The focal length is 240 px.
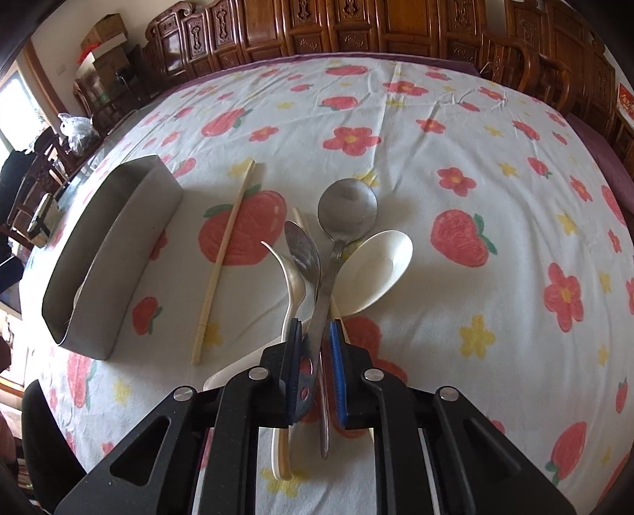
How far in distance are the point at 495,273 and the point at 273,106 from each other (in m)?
0.339

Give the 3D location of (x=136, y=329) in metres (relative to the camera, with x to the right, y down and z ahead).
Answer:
(-0.152, 0.053, 0.162)

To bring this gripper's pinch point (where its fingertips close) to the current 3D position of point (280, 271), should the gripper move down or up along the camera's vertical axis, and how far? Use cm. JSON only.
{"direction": "up", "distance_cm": 3.4}

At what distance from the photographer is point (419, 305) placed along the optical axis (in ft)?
0.449

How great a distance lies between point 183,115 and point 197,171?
27.2 centimetres

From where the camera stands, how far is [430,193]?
17.5 cm

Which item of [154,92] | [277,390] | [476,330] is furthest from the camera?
[154,92]

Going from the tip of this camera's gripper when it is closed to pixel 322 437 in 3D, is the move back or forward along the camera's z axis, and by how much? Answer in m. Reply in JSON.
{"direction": "back", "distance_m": 0.018}

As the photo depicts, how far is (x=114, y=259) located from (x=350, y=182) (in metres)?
0.206

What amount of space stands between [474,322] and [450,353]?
0.025 metres

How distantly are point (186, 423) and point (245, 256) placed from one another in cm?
13.4

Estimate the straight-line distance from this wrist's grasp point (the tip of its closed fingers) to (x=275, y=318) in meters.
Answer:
0.033

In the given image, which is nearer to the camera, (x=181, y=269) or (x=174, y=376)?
(x=174, y=376)

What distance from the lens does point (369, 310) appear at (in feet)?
0.464

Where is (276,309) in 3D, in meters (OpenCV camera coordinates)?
(-0.025, 0.027, 0.152)

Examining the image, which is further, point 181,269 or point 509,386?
point 181,269

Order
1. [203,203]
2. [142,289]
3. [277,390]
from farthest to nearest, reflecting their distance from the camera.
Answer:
[203,203] > [142,289] > [277,390]

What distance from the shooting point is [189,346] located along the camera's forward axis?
0.149m

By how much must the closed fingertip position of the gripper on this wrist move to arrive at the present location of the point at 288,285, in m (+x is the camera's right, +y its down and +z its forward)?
(-0.018, -0.025, 0.021)

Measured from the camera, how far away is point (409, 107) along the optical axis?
244 mm

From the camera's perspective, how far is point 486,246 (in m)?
0.145

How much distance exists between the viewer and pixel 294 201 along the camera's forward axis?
0.631 ft

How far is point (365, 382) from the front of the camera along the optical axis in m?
0.076

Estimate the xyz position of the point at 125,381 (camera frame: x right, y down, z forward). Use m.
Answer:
(-0.160, 0.096, 0.141)

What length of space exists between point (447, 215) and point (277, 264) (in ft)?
0.429

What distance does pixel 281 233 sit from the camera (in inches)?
7.03

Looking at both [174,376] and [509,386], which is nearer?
[509,386]
